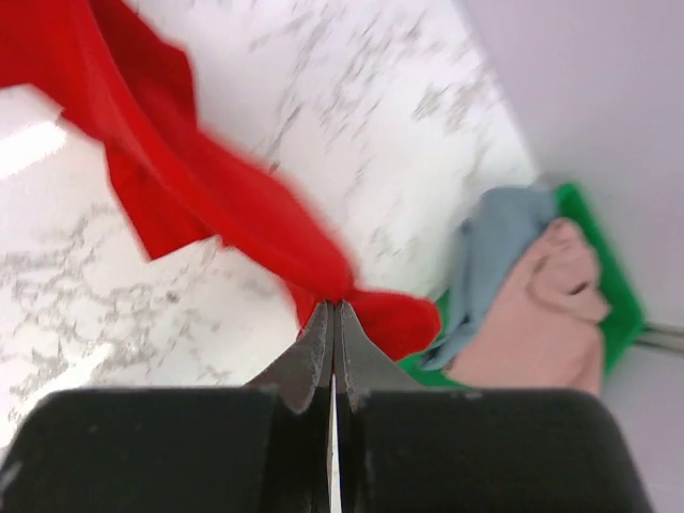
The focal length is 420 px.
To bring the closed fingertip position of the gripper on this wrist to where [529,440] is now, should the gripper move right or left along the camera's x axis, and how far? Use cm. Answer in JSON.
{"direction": "right", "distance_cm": 1.6}

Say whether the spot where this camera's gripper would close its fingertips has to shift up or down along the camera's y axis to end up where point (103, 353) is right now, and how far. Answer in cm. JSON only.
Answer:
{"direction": "down", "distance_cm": 6.6}

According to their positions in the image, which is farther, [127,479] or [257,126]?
[257,126]

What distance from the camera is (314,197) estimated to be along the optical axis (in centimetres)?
44.9

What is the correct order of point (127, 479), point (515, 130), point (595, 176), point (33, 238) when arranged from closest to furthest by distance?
point (127, 479)
point (33, 238)
point (595, 176)
point (515, 130)

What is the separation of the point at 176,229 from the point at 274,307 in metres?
0.12

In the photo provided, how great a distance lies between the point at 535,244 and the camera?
1.465 ft

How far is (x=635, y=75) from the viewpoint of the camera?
41.6cm

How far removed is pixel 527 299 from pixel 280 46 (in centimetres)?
40.4

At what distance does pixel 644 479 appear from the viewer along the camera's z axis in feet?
1.47

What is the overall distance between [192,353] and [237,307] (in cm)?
6.1

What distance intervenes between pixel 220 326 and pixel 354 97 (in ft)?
0.94

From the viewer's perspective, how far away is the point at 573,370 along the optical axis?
551mm

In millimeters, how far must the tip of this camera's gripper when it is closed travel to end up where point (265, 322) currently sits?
296

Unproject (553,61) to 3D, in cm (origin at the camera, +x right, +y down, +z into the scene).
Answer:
(24.3, -22.3, 47.1)

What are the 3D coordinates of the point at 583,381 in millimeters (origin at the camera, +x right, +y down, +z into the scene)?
(318, 161, 541)

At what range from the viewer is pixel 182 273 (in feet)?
1.31

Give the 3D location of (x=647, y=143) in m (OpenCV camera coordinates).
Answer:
(0.331, -0.123, 0.445)

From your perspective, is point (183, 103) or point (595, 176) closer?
point (183, 103)

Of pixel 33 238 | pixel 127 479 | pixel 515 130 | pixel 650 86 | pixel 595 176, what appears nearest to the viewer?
pixel 127 479

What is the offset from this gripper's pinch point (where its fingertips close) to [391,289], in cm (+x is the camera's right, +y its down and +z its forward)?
(6.2, 1.6, 33.9)

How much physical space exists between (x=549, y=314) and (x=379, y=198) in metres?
0.26

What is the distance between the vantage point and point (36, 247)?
0.35 metres

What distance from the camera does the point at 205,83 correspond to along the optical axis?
1.323ft

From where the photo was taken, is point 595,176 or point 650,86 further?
point 595,176

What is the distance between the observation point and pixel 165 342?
1.295ft

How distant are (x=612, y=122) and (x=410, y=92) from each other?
0.743 feet
